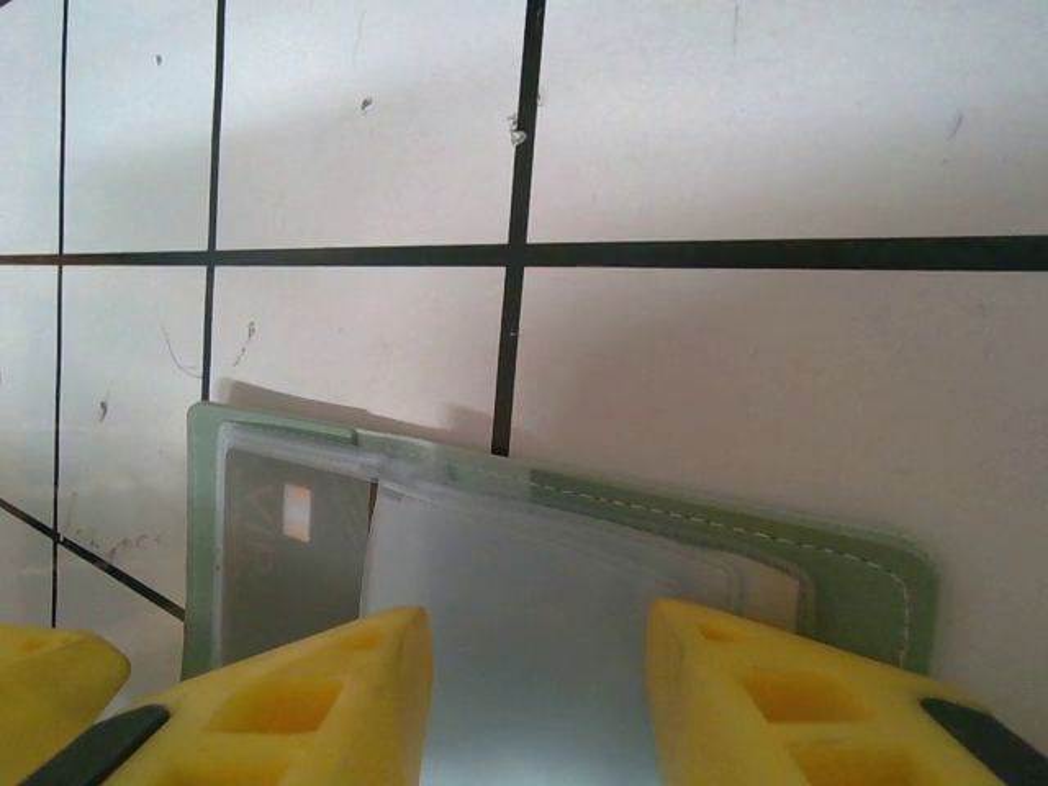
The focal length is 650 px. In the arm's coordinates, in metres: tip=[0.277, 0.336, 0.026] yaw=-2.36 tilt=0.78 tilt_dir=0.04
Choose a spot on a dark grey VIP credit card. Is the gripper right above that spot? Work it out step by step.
Dark grey VIP credit card: at (297, 519)
Going straight down, the gripper lands at: (576, 619)
Gap right in the image ≈ -0.072 m
Gap up in the image ≈ 0.010 m
Image right, in the arm's axes = (cos(yaw), sin(yaw)) = (cos(-2.36), sin(-2.36)) = (-0.710, -0.704)
Image up, in the arm's axes = (-sin(yaw), cos(yaw)) = (0.704, -0.710)
Move = gap right × image right + gap up × image up = -0.072 × (-0.710, -0.704) + 0.010 × (0.704, -0.710) = (0.058, 0.044) m
New position = tip + move = (0.277, 0.336) + (0.058, 0.044) = (0.335, 0.380) m
Length of the move = √(0.058² + 0.044²) = 0.073 m
Lined up (within 0.02 m)? 0.073 ≥ 0.02, so no
